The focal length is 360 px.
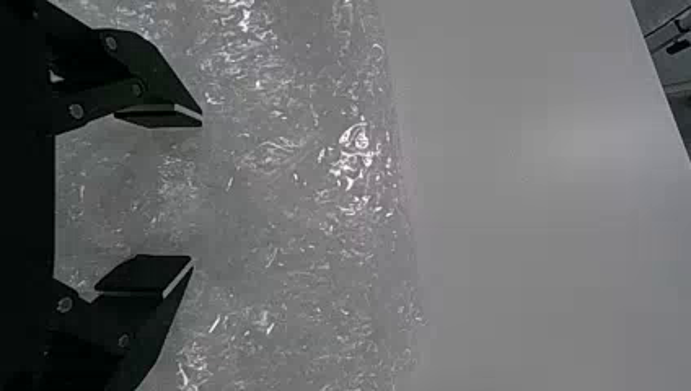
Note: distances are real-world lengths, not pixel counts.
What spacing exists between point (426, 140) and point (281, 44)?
0.099 metres

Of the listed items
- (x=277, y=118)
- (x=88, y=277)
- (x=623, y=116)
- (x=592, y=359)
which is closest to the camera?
(x=88, y=277)

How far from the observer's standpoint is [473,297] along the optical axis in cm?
20.0

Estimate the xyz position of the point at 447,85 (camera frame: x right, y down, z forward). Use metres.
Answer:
(0.063, -0.071, 0.232)

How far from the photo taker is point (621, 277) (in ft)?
0.744

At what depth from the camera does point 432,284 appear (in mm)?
192

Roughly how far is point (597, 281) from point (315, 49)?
0.223m

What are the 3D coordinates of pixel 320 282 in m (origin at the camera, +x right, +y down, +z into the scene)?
(-0.015, 0.043, 0.172)

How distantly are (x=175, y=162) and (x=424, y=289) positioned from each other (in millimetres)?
139

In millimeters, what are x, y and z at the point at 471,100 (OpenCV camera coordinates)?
(80, -62, 235)

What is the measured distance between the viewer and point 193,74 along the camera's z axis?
16.8 cm

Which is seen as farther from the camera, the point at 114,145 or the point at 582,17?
the point at 582,17

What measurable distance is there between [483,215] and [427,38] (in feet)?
0.405

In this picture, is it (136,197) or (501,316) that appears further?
(501,316)

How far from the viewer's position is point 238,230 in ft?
0.537

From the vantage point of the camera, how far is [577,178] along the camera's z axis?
23.9 centimetres

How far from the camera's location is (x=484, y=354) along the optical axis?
0.195 m

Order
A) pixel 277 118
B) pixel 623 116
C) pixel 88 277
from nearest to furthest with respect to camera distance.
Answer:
1. pixel 88 277
2. pixel 277 118
3. pixel 623 116

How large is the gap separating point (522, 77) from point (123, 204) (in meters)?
0.256

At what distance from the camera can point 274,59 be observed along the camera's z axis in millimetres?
184

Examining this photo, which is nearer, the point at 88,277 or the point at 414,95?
the point at 88,277

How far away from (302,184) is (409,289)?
0.258ft

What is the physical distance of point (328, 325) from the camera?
0.556 feet
